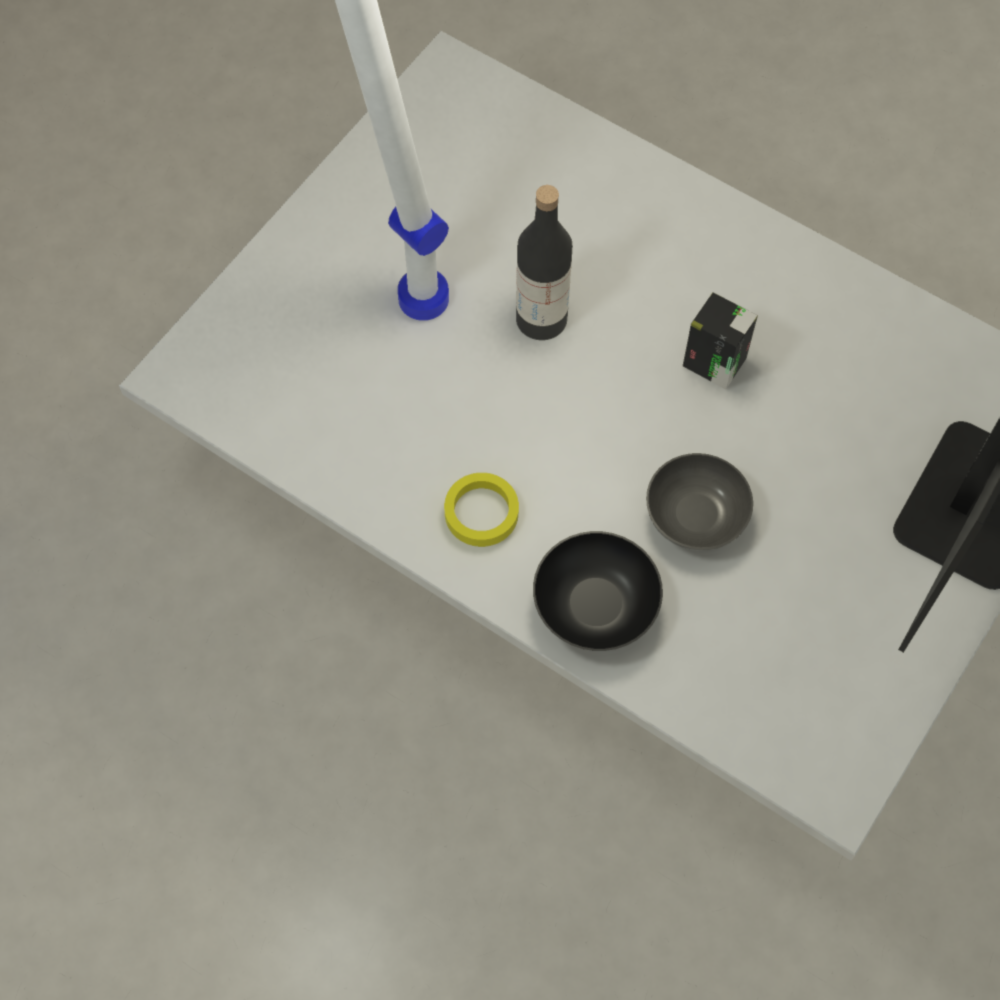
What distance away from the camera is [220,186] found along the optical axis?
3320 mm

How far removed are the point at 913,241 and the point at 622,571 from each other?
135.9 centimetres

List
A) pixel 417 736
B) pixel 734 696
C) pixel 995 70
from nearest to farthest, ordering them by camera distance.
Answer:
pixel 734 696, pixel 417 736, pixel 995 70

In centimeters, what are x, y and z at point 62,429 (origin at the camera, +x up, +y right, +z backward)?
(13.1, -81.4, -307.5)

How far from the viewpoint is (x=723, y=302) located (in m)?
2.30

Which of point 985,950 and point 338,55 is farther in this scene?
point 338,55

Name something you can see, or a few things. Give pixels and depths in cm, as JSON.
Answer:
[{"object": "bottle", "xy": [543, 270], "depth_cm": 224.7}]

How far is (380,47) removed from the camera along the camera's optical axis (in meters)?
1.88

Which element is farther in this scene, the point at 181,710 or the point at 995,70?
the point at 995,70

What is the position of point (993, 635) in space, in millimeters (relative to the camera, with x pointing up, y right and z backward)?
(-238, 865, -2899)

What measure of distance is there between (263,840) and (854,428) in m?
1.18

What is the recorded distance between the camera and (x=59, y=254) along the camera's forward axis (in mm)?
3247

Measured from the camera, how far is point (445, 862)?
2.72 m

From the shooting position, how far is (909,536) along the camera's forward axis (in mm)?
2262

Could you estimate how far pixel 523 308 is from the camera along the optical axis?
2355 millimetres

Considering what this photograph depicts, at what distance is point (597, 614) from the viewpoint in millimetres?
2216

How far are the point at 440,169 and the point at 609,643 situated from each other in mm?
821

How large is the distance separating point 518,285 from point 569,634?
1.647 ft
